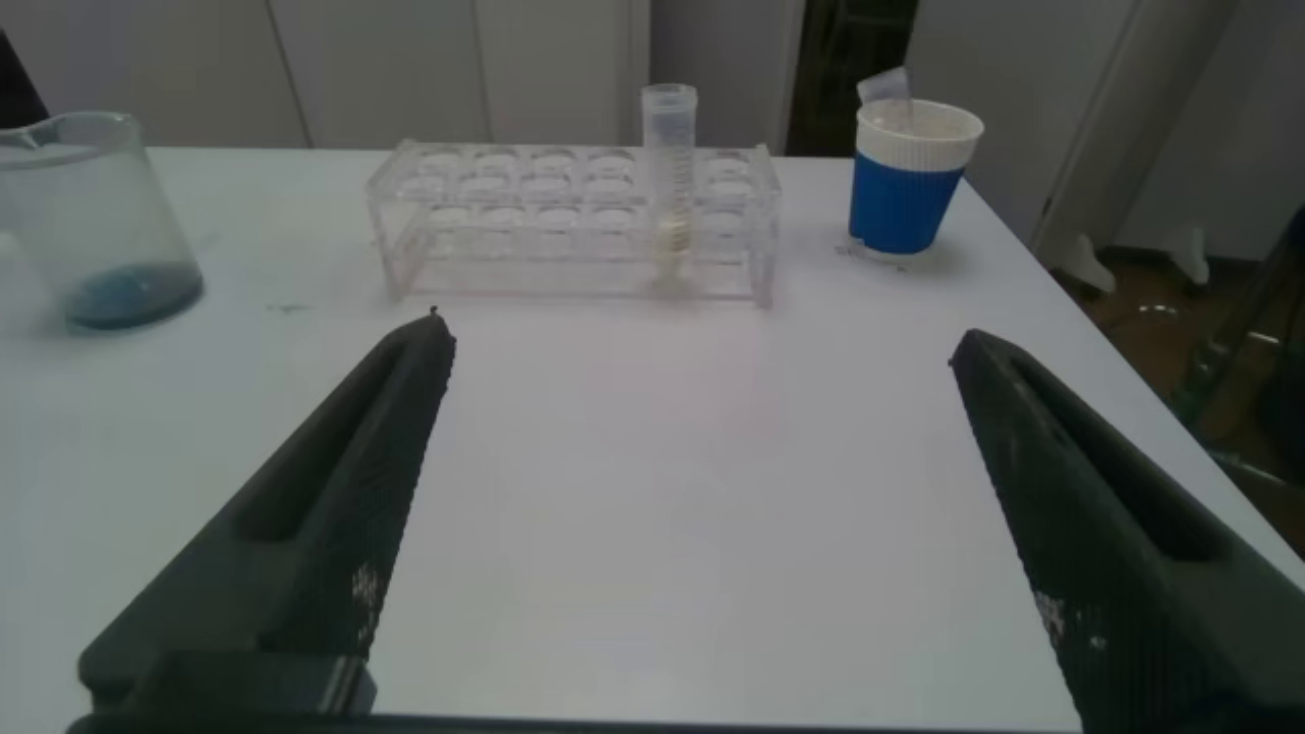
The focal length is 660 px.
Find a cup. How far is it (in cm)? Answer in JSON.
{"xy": [918, 135], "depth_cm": 43.5}
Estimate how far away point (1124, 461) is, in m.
0.088
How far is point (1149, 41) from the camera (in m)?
1.332
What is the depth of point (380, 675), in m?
0.234
